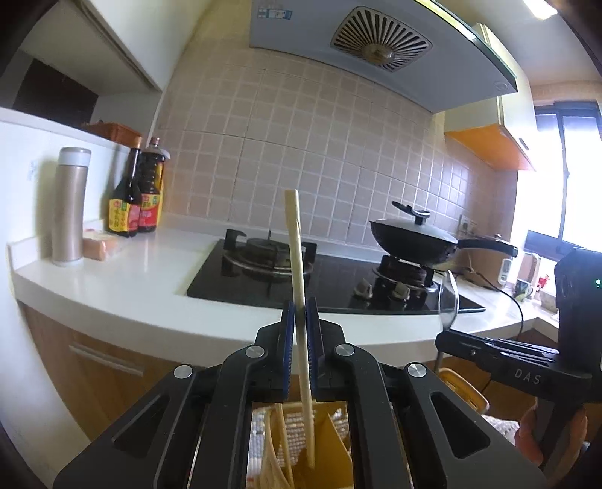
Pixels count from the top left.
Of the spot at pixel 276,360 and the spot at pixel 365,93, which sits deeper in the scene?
The spot at pixel 365,93.
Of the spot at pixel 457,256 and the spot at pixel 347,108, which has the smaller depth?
The spot at pixel 347,108.
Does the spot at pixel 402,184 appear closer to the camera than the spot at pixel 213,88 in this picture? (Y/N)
N.
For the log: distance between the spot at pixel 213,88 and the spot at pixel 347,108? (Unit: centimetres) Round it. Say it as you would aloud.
Fifty-one centimetres.
